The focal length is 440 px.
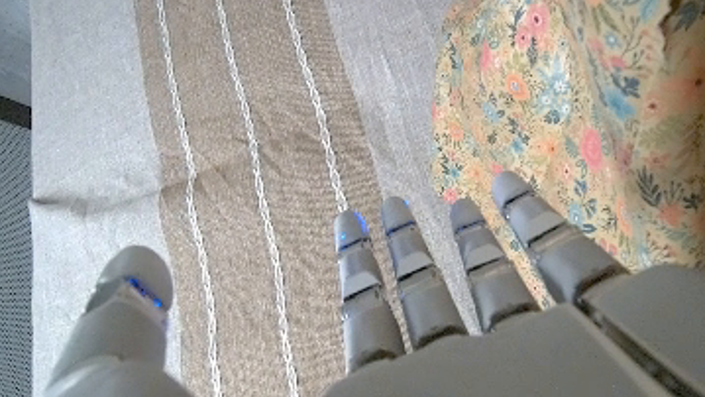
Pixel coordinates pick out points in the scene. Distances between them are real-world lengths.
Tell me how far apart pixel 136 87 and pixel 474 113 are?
1.974 ft

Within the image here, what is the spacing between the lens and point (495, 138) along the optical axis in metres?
0.36

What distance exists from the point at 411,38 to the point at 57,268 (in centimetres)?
63.1

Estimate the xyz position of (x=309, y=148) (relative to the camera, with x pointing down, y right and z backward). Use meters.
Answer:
(-0.062, -0.056, -0.613)

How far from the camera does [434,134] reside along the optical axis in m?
0.49

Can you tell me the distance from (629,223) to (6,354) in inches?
65.47

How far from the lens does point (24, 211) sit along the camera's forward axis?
4.988 ft

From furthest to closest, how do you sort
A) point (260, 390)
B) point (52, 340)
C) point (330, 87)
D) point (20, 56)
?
point (20, 56), point (52, 340), point (330, 87), point (260, 390)

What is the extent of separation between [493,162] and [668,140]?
258 millimetres

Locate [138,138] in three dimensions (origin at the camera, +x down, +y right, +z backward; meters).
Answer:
(-0.085, -0.335, -0.727)

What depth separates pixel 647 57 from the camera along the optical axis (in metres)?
0.13

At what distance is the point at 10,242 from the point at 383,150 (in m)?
1.42

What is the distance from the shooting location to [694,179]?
0.15m

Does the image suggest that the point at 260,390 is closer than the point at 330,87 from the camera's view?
Yes

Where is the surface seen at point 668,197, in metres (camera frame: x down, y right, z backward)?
(0.000, 0.116, -0.151)

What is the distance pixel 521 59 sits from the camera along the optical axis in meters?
0.28

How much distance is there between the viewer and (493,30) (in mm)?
293

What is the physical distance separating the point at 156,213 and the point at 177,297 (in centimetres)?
12.2

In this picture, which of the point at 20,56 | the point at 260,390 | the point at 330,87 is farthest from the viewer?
the point at 20,56

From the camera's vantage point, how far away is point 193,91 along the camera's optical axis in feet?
2.32

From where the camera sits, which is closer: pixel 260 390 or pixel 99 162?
pixel 260 390

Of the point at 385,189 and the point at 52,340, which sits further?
the point at 52,340

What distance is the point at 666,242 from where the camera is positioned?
0.16 metres
